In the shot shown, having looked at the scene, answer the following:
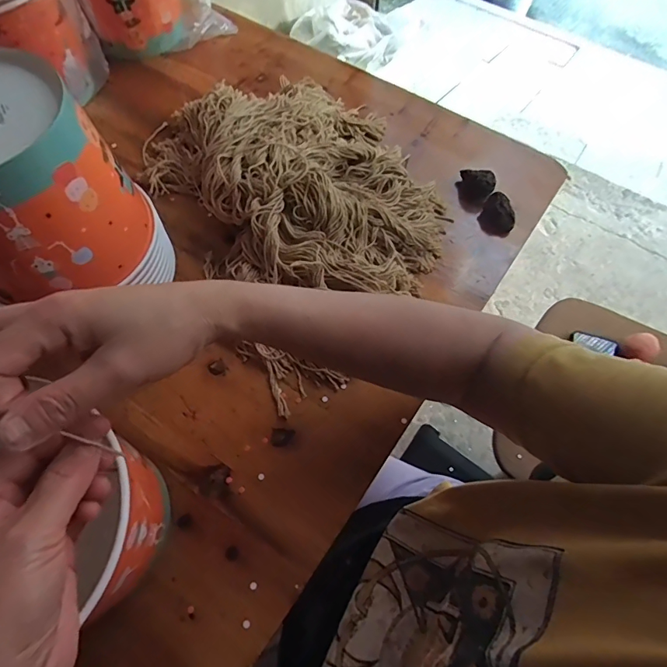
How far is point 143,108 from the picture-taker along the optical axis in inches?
22.77

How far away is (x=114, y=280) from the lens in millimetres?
374

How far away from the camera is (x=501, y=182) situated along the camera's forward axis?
0.504 meters

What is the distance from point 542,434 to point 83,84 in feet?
2.122

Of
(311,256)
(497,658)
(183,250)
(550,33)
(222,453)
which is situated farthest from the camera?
(550,33)

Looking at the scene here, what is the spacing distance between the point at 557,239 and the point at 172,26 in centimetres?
115.8

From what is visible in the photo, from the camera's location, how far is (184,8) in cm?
58.7

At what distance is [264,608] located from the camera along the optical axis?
0.336 m

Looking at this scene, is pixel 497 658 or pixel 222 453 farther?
pixel 222 453

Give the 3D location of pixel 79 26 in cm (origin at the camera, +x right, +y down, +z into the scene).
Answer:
(-29.2, -35.3, 50.5)

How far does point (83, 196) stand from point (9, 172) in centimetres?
4.9

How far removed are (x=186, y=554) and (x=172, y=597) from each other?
30 millimetres

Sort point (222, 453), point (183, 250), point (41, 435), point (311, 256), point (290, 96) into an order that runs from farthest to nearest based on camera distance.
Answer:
point (290, 96) → point (183, 250) → point (311, 256) → point (222, 453) → point (41, 435)

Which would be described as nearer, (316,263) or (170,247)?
(316,263)

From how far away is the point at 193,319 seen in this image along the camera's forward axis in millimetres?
236

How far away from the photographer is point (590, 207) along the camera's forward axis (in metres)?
1.356

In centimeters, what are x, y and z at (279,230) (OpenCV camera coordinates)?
(-5.3, -10.2, 43.2)

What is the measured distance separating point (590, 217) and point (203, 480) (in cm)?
141.9

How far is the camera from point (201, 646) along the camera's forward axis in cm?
32.4

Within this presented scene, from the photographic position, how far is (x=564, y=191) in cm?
139.0

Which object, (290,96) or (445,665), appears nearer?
(445,665)

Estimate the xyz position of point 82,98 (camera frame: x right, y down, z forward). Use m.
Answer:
(-0.322, -0.302, 0.563)

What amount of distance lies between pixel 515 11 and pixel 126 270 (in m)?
2.725
